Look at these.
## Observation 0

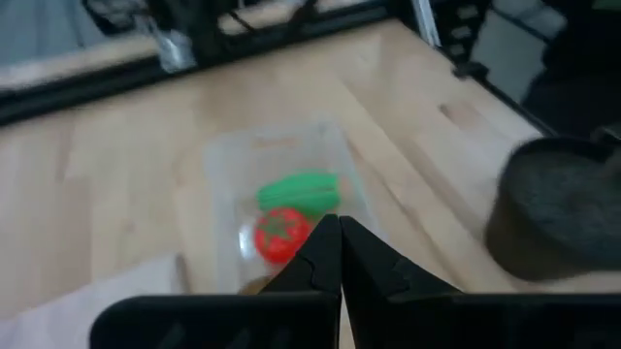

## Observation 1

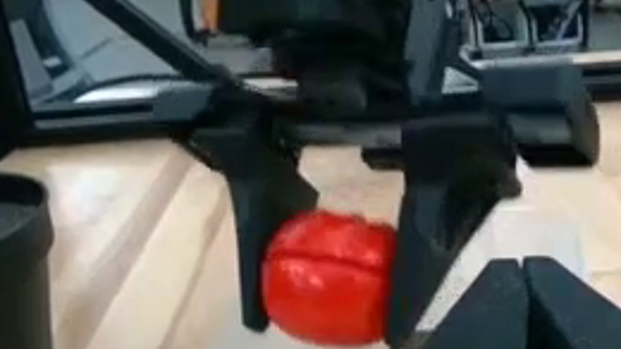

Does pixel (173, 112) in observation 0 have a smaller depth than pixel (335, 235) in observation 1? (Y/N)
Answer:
N
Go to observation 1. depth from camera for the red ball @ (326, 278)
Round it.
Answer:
around 11 inches
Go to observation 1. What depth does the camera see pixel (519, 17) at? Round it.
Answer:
around 92 inches
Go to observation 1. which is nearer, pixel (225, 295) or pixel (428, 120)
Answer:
pixel (428, 120)
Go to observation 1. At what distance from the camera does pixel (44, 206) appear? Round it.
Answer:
around 15 inches
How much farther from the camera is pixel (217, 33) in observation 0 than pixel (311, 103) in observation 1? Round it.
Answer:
8 inches
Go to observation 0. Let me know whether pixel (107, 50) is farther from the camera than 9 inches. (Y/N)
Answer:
Y
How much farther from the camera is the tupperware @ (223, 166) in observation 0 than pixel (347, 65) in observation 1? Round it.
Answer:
4 inches
